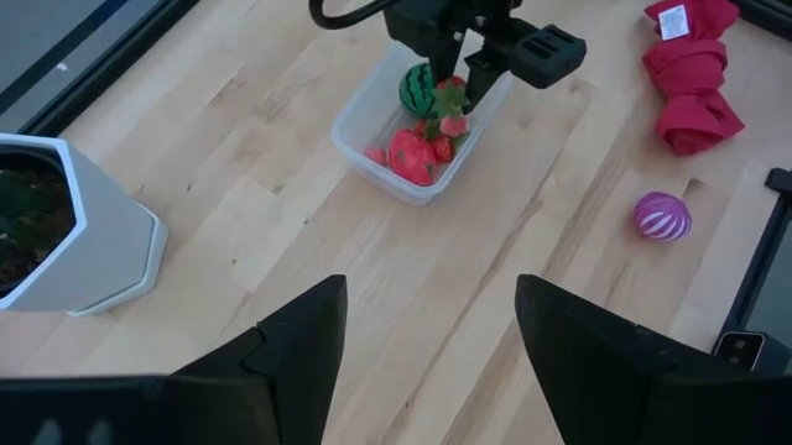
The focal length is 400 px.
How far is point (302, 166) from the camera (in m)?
0.448
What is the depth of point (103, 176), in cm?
33.3
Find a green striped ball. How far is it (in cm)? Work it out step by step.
Pixel: (416, 88)
Opposite edges: (417, 66), (417, 116)
Span in the image = 116 − 66 = 50 px
True span ≈ 5.2 cm
Depth = focal length × true span ÷ span in the image = 400 × 5.2 ÷ 50 = 41.6 cm
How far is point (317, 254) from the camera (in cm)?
42.0
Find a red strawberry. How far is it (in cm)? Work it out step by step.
Pixel: (413, 161)
Opposite edges: (391, 146), (438, 169)
Span in the image = √((438 − 391)² + (169 − 146)²) = 52 px
True span ≈ 5.3 cm
Depth = focal length × true span ÷ span in the image = 400 × 5.3 ÷ 52 = 40.8 cm
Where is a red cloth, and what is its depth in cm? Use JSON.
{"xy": [686, 61], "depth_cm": 45.2}
